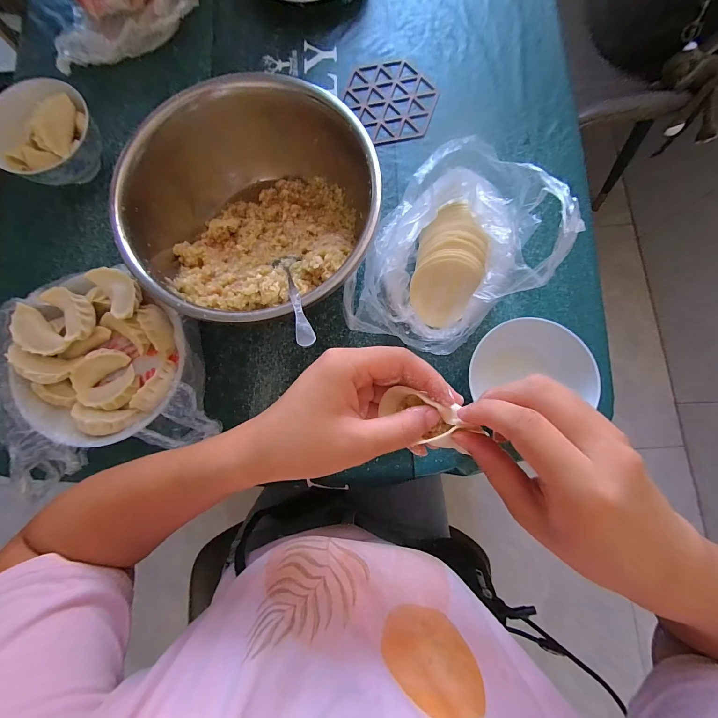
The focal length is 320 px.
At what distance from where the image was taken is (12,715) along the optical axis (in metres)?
0.147

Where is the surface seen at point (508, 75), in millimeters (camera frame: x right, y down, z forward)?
(206, -391, 443)

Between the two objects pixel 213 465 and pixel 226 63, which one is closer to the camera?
pixel 213 465

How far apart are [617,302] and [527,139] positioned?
1.093 metres

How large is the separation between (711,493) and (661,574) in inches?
52.28

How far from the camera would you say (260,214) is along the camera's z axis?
1.334ft

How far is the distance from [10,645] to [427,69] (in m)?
0.677

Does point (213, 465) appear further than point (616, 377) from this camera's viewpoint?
No

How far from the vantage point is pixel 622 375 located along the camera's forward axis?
1225mm

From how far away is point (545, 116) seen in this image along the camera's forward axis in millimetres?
430

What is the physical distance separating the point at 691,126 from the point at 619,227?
501mm

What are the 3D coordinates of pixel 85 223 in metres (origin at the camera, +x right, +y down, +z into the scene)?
(-0.363, -0.180, 0.426)

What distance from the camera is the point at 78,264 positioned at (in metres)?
0.421

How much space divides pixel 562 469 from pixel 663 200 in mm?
1372

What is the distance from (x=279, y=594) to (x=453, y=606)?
0.127m

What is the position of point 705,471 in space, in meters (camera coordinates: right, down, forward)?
(1.094, 0.354, 1.014)

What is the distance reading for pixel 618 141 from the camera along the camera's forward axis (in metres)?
1.049

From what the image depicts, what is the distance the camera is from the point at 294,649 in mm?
192

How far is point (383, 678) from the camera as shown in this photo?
19.1cm

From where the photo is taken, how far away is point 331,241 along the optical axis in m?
0.354

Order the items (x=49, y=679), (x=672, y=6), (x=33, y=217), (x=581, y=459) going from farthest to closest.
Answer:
(x=672, y=6) → (x=33, y=217) → (x=49, y=679) → (x=581, y=459)

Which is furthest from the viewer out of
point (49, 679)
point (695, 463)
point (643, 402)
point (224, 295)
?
point (643, 402)

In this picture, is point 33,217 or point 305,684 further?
point 33,217
